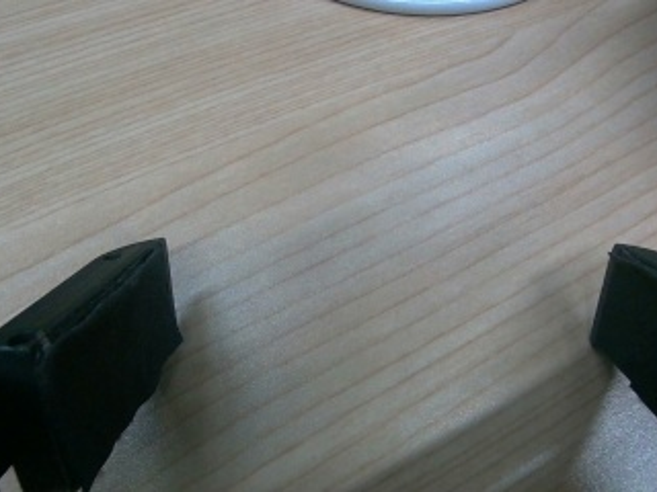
> Could you estimate how far the spot at pixel 598,406 is from the camera (inches)?
3.6
> Of the two, the spot at pixel 280,361 and the spot at pixel 586,56, which one is farther back?
spot at pixel 586,56
> How far is the spot at pixel 134,261 from me, looking through this camera (inches)?
3.0
> From the viewpoint of this shot, is the spot at pixel 89,359 under 1 inch away? (Y/N)
N
